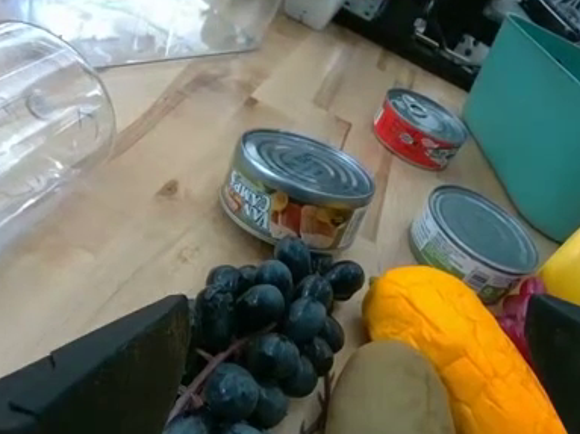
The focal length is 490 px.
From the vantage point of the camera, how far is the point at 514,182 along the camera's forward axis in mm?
465

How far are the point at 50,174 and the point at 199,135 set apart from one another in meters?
0.112

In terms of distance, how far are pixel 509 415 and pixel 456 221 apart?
0.487 ft

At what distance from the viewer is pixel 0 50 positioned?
0.663 feet

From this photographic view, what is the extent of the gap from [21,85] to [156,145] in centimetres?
10.8

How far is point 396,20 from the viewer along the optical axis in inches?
25.78

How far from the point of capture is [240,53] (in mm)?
466

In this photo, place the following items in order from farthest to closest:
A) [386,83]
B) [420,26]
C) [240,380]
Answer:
1. [420,26]
2. [386,83]
3. [240,380]

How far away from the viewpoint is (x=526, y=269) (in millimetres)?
302

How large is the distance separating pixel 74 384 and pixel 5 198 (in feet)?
0.638

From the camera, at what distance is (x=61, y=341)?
7.55 inches

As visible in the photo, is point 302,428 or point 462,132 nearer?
point 302,428

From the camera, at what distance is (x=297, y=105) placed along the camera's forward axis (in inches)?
16.92

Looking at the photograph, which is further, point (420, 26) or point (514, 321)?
point (420, 26)

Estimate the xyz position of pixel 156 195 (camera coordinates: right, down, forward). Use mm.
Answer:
(-73, -12, 275)

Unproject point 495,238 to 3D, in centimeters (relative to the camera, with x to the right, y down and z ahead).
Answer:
(13.9, 1.4, 32.3)

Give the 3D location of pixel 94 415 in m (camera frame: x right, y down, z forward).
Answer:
(-0.028, 0.028, 0.070)

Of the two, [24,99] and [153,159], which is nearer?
[24,99]

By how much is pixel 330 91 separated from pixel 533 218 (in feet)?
0.746

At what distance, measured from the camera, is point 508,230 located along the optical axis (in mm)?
336

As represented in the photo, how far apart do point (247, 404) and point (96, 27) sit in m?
0.340

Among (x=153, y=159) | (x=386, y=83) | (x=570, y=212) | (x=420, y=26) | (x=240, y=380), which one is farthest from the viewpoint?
(x=420, y=26)

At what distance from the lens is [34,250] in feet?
0.717
